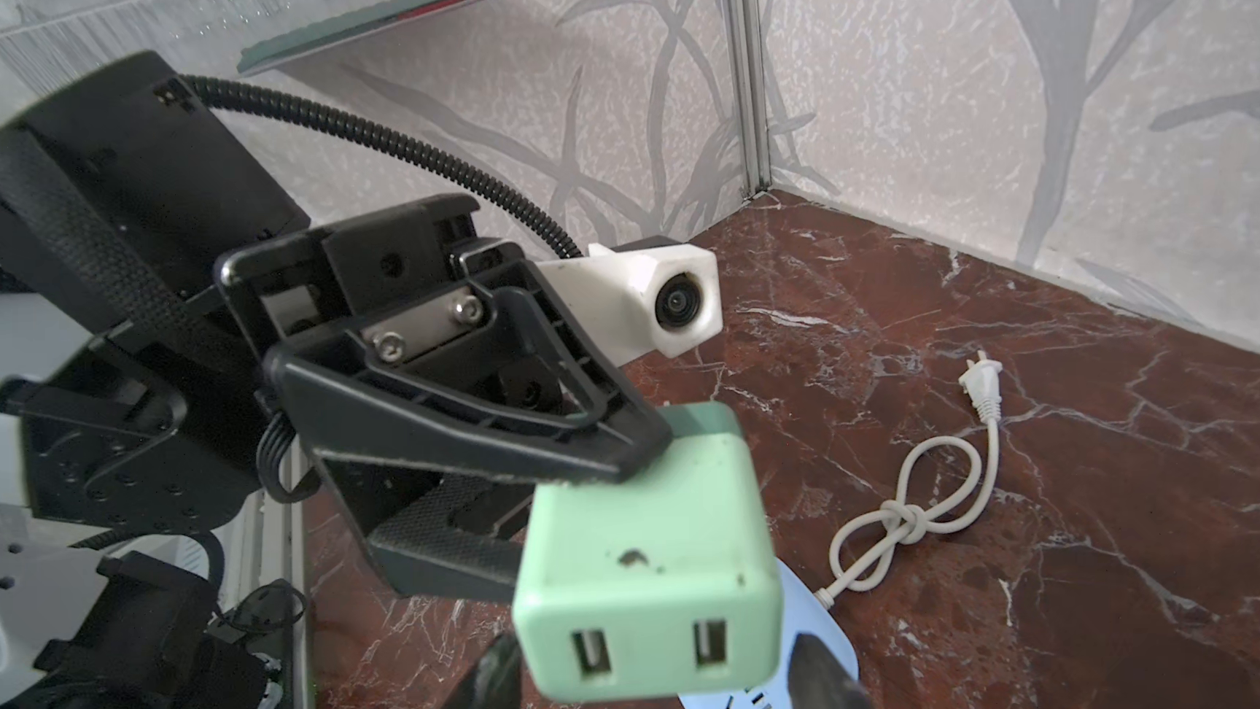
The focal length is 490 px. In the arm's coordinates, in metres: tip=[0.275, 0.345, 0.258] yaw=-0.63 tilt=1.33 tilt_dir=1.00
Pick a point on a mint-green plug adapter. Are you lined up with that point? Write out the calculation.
Mint-green plug adapter: pixel (649, 597)
Where the gripper would land if lowered straight down: (642, 656)
Offset right in the image: about 0.009 m
Offset up in the image: about -0.004 m
Image right, in the arm's axes = (cos(yaw), sin(yaw)) = (cos(-0.63), sin(-0.63)) = (0.808, -0.589)
Image up, in the arm's axes = (-sin(yaw), cos(yaw)) = (0.589, 0.808)
Move = offset right * image right + offset up * image up = 0.009 * (0.808, -0.589) + (-0.004) * (0.589, 0.808) = (0.005, -0.009) m
New position = tip + move = (0.275, 0.345) + (0.005, -0.009) = (0.280, 0.336) m
Distance to move = sqrt(0.005^2 + (-0.009)^2) = 0.010 m
Lined up (within 0.02 m)? 0.010 < 0.02, so yes
